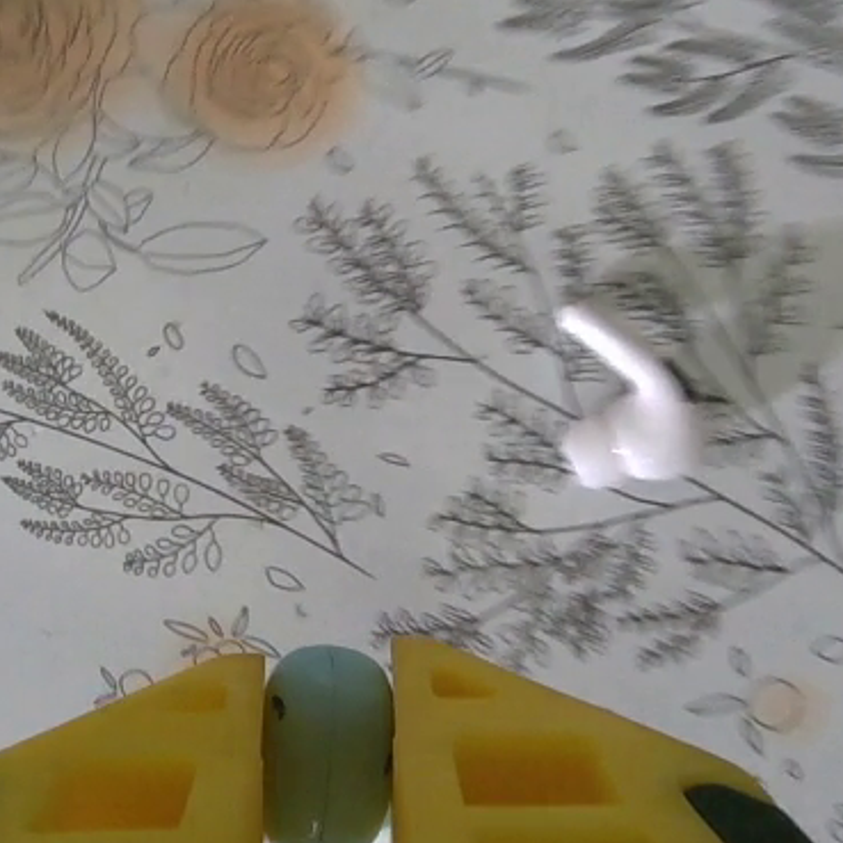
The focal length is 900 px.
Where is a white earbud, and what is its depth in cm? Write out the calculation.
Location: (643, 435)
Edge pixels: (627, 325), (633, 478)
Size in pixels = sqrt((633 - 627)^2 + (478 - 325)^2) = 153 px
Actual size ≈ 2.4 cm
Depth = focal length * actual size / size in pixels = 900 * 2.4 / 153 = 14.1 cm
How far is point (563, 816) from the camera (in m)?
0.06
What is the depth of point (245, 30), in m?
0.15
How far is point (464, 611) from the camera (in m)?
0.15
